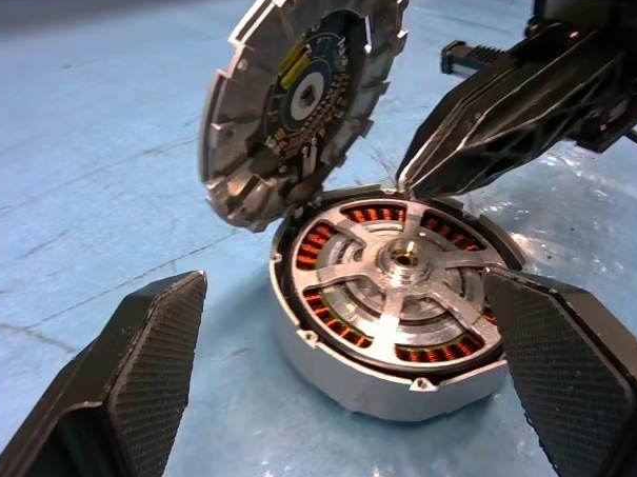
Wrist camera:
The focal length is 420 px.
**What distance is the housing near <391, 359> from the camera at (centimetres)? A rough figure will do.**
12 centimetres

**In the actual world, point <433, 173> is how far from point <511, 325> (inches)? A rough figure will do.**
2 inches

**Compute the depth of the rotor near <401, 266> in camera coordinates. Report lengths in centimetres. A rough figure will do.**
15 centimetres

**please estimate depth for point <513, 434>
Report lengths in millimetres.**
134 millimetres

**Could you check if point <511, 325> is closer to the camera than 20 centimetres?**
yes

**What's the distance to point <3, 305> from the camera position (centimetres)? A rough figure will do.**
15 centimetres

